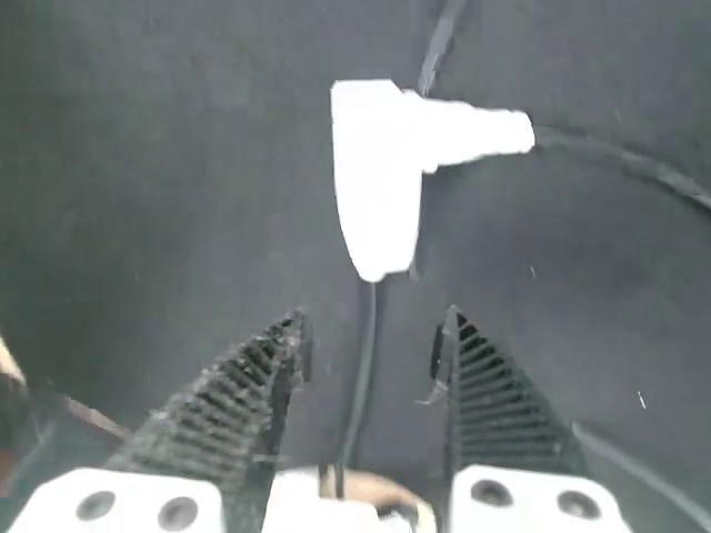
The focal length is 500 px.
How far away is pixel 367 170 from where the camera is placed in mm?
173

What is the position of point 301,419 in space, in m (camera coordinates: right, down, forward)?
(-0.021, 0.070, 0.220)

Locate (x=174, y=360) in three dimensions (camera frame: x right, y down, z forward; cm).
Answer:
(-7.3, 4.2, 21.1)

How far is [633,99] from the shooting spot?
0.532 feet

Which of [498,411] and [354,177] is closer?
[498,411]

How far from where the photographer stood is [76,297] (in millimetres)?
199

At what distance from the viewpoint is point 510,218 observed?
0.18 metres

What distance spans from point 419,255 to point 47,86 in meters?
0.14

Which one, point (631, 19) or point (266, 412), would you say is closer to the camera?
point (266, 412)

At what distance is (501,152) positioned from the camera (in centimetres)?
17.0

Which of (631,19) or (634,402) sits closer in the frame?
(631,19)

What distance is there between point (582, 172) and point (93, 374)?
8.19 inches

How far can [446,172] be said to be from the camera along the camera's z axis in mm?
173

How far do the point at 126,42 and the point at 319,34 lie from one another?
61mm

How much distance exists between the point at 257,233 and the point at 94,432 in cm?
12.7

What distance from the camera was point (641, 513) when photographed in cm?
23.8

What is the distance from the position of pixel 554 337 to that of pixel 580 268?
1.20 inches

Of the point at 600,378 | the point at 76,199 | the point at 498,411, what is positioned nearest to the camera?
the point at 498,411

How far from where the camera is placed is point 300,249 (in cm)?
18.8

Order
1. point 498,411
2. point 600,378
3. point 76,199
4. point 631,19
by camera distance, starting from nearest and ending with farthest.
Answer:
point 498,411
point 631,19
point 76,199
point 600,378

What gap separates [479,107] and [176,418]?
130 mm

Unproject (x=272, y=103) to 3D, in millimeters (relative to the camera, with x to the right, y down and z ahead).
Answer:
(-25, -51, 166)

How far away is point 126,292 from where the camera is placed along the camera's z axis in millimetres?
198
